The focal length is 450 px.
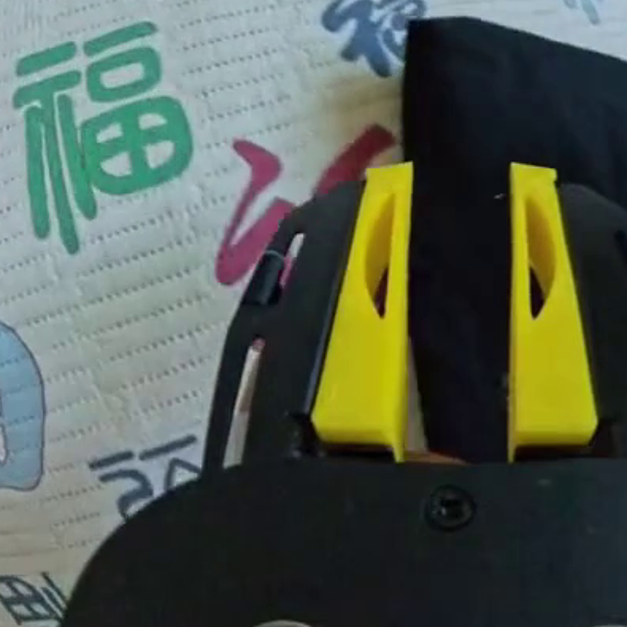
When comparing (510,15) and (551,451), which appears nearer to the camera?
(551,451)

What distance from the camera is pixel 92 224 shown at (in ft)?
0.689

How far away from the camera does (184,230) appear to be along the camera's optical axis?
217mm

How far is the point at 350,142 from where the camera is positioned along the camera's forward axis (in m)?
0.223

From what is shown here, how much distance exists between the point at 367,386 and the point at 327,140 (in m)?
0.177

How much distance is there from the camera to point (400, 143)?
0.227 m

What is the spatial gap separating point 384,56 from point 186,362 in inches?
7.66

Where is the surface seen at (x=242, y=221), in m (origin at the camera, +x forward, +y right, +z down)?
(0.219, -0.036, -0.043)

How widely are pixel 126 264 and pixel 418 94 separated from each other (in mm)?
171

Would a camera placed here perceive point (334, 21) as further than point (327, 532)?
Yes

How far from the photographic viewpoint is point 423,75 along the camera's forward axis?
0.205 m

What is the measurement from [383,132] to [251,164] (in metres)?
0.073

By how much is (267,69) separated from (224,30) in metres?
0.033

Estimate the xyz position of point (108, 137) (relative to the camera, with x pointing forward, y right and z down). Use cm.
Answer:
(20.8, -10.7, -7.7)

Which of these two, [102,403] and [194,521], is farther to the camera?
[102,403]

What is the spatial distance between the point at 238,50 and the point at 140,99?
58mm

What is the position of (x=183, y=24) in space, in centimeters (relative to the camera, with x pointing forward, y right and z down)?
(20.7, -8.0, -14.4)

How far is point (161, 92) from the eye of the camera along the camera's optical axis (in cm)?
20.9

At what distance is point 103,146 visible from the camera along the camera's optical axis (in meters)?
0.208

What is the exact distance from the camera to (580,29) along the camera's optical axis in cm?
24.8

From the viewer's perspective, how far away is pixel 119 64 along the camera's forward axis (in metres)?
0.205
